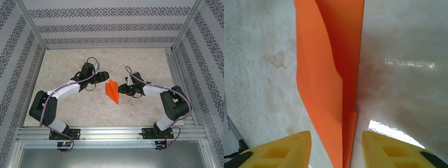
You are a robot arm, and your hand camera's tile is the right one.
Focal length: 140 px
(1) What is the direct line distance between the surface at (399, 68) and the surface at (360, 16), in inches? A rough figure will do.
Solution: 2
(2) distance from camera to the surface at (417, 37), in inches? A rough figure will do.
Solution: 3
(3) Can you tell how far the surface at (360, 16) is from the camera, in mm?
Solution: 110
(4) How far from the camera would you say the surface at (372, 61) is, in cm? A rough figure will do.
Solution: 11
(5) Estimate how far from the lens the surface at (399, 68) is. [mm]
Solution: 96
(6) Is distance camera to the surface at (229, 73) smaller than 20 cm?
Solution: No.
